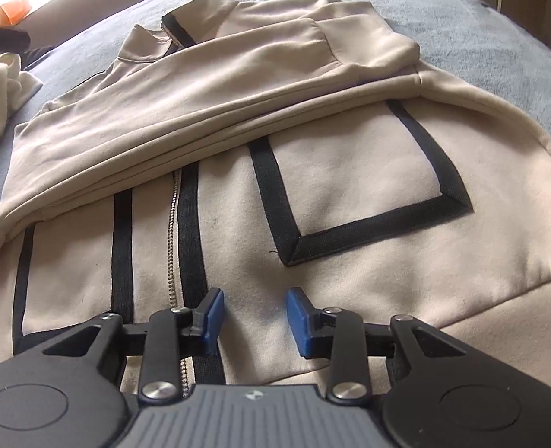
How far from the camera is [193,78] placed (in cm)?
28.8

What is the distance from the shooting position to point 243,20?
13.63 inches

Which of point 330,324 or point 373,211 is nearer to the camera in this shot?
point 330,324

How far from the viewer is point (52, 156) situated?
0.249 metres

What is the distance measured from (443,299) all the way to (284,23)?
293mm

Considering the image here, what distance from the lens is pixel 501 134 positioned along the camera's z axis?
0.611ft

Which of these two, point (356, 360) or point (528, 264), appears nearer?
point (356, 360)

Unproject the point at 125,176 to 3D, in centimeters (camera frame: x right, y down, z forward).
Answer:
(-11.0, -3.5, 21.8)

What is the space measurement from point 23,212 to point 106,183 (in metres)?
0.085

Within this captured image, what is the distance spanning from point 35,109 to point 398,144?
0.585 meters

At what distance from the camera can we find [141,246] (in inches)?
7.84

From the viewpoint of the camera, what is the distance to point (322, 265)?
0.165 meters

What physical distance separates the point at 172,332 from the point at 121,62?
41.7 centimetres

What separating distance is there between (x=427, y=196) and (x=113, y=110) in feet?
0.963

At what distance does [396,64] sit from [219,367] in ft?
0.809

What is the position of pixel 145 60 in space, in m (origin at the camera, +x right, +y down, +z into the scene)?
(-0.169, -0.218, 0.365)

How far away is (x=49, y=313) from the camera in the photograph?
0.184 metres

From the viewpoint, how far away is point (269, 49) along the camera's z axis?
273mm

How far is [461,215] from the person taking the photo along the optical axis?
161 millimetres

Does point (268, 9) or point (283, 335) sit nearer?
point (283, 335)

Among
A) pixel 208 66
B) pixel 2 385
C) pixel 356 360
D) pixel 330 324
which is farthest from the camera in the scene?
pixel 208 66

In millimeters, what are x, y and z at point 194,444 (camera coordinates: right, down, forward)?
(-12, 35, 41)

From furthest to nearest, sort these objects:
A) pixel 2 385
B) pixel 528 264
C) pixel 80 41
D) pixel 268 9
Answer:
pixel 80 41 → pixel 268 9 → pixel 528 264 → pixel 2 385
